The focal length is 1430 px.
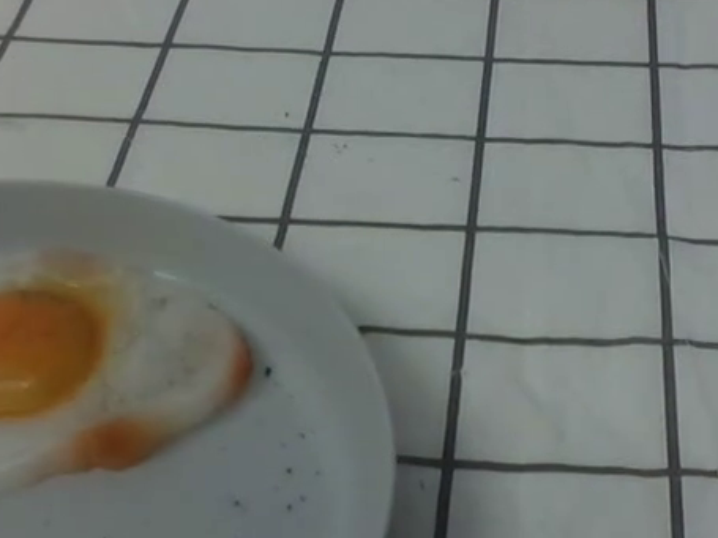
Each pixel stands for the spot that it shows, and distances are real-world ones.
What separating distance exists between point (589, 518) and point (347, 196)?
122mm

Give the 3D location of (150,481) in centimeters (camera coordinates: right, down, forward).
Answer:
(-4.3, 4.4, 29.7)

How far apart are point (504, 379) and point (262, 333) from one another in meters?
0.056

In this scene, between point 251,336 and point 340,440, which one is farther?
point 251,336

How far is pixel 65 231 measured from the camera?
1.135 feet

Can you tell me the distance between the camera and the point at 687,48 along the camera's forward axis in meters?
0.417

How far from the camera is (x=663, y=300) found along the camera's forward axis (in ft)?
1.093

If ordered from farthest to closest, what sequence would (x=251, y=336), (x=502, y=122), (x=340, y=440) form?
(x=502, y=122), (x=251, y=336), (x=340, y=440)

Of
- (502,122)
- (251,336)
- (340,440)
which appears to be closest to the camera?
(340,440)

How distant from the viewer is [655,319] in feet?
1.077

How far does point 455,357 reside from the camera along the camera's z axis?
0.322 m

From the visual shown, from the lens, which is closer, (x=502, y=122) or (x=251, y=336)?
(x=251, y=336)

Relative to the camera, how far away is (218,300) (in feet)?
1.095

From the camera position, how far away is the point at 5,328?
319mm

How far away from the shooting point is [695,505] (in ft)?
0.932

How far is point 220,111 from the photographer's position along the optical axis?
405mm

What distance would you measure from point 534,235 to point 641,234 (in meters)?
0.027

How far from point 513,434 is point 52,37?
0.213 meters

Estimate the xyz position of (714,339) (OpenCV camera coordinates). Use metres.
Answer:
(0.081, 0.016, 0.321)

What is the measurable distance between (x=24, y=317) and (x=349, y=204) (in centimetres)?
9.0

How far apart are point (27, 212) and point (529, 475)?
0.138m

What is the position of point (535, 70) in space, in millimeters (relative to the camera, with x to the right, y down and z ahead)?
(51, -57, 412)
